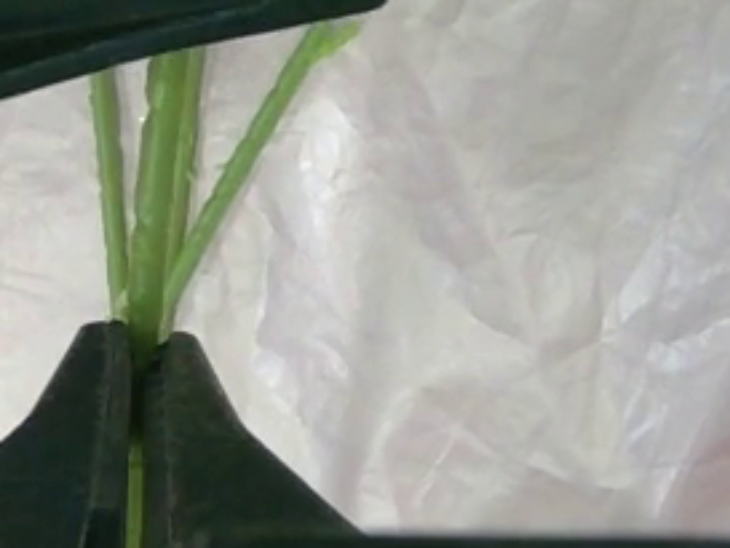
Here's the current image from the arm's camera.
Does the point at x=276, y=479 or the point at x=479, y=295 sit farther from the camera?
the point at x=479, y=295

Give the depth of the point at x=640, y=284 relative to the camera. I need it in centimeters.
28.3 centimeters

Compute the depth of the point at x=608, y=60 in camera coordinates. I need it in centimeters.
28.1 centimeters

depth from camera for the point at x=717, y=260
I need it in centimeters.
27.9 centimeters

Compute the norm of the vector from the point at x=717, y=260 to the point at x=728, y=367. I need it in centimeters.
2.4 centimeters

